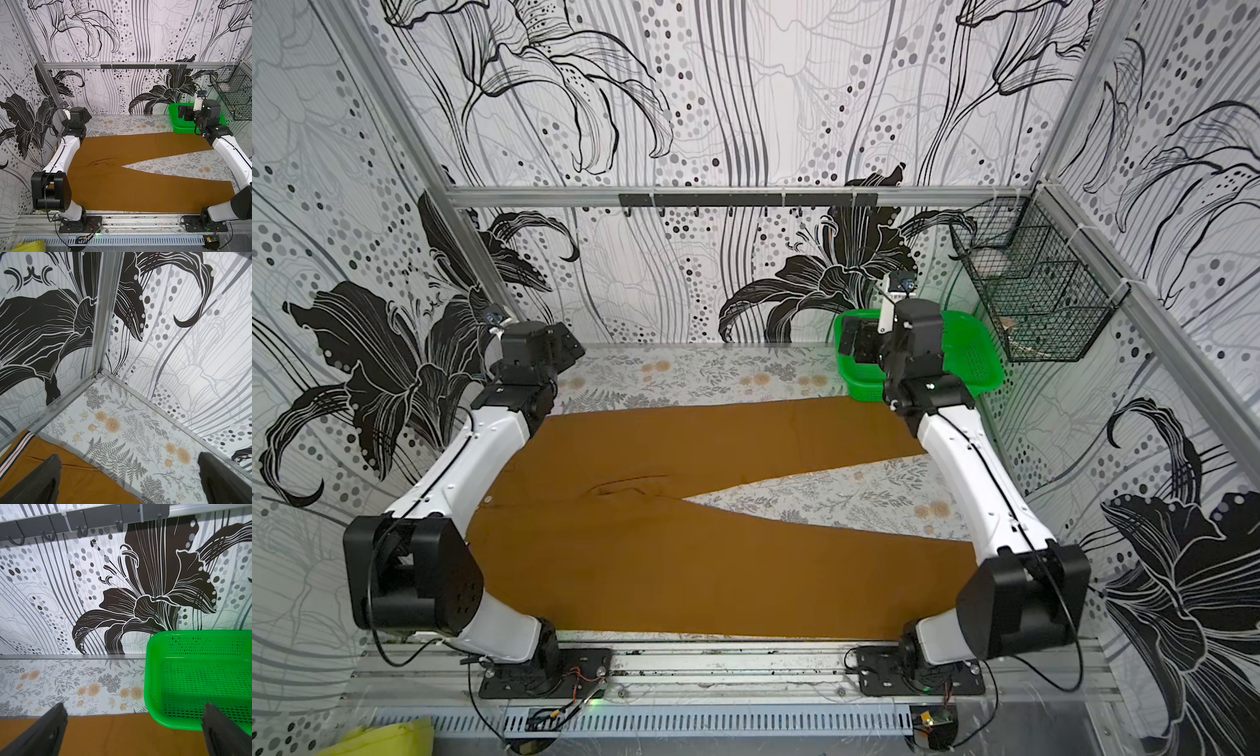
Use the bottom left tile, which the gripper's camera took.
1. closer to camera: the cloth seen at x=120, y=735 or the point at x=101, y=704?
the cloth seen at x=120, y=735
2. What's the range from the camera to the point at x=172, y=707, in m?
0.396 meters
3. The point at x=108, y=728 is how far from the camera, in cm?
39.5 centimeters
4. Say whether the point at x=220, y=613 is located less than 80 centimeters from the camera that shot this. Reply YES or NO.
YES
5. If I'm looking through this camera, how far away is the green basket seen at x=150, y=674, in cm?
37.7 centimeters
